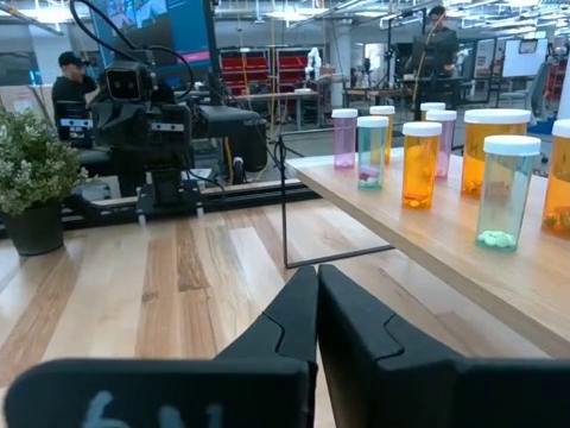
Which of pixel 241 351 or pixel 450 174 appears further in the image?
pixel 450 174

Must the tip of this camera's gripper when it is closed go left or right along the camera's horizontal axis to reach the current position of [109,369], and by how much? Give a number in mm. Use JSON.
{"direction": "left", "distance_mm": 25}

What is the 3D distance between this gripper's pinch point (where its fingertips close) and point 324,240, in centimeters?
50.3

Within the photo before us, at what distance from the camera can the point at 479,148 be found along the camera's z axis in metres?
0.307

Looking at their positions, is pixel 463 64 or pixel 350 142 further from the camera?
pixel 463 64

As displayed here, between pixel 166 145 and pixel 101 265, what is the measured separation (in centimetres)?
19.9

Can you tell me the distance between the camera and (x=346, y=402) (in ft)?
0.241

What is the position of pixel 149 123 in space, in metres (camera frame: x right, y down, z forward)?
(-0.190, -0.127, 0.534)

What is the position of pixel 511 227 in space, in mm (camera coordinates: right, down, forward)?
(131, 8, 223)

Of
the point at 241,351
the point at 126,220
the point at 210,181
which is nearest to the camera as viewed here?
the point at 241,351

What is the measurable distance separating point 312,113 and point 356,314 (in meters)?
3.983

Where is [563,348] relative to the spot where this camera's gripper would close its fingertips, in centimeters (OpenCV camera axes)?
(10.1, 3.4, 4.2)

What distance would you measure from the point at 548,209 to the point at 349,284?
0.222m

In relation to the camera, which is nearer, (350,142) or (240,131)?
(350,142)

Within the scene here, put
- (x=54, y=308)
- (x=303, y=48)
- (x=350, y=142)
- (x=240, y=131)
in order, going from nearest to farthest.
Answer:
(x=350, y=142), (x=54, y=308), (x=240, y=131), (x=303, y=48)

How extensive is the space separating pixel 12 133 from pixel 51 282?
20.9 centimetres

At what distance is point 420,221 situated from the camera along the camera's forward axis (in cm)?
27.2

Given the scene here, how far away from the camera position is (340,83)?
381.0 cm

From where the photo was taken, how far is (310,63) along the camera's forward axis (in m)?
3.693

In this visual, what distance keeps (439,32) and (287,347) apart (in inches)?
164.51

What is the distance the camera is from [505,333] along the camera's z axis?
378mm

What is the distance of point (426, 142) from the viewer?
27.6cm

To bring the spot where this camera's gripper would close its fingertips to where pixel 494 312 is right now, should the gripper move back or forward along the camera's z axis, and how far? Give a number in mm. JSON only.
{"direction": "forward", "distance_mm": 74}

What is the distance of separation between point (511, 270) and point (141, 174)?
3.403ft

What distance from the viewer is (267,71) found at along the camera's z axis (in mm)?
3647

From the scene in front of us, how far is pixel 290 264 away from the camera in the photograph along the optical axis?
536 mm

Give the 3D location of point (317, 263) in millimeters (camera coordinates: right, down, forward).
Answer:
(45, 68, 535)
